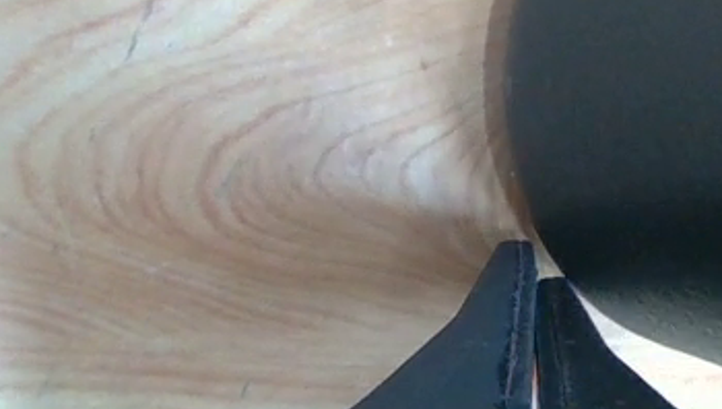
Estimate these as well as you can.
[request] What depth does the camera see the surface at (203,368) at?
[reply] 5.3 in or so.
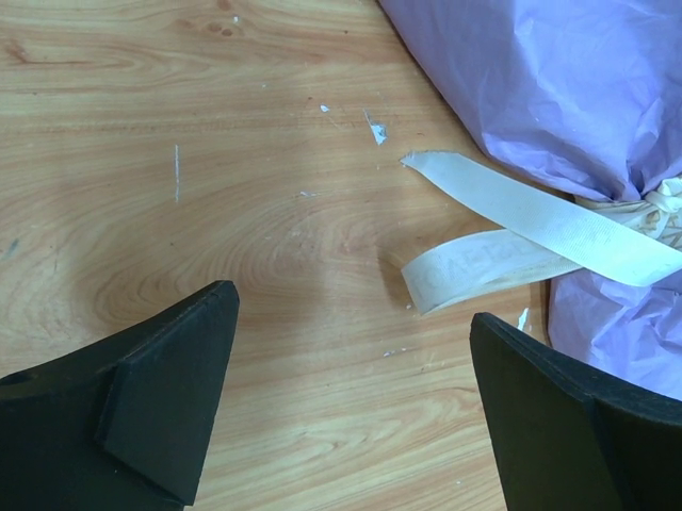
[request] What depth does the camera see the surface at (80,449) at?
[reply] 2.7 in or so.
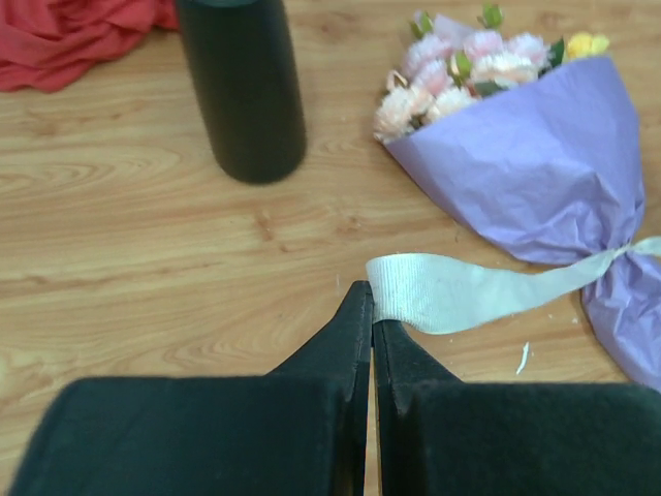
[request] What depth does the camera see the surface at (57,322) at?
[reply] 16.7 in or so.
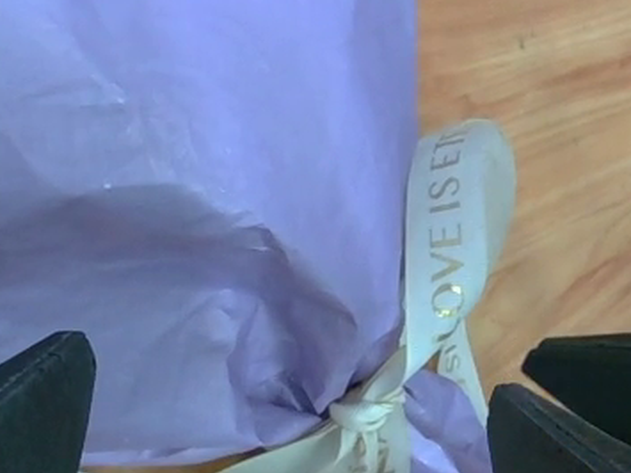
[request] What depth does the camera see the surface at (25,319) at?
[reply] 7.1 in or so.
